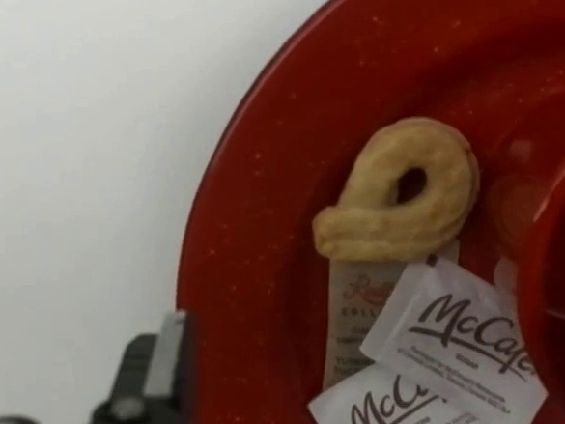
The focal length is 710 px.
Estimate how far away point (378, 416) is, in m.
0.24
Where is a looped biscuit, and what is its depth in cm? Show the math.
Pixel: (374, 229)
Endpoints: (362, 260), (453, 128)
Apparent size = √((453 - 362)² + (260 - 128)²) = 160 px
True size ≈ 4.9 cm
Distance = focal length · true size / apparent size = 710 · 4.9 / 160 = 21.7 cm
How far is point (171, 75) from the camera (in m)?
0.24
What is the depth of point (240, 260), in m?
0.24
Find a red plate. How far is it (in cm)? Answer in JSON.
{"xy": [528, 14], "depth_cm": 20.9}
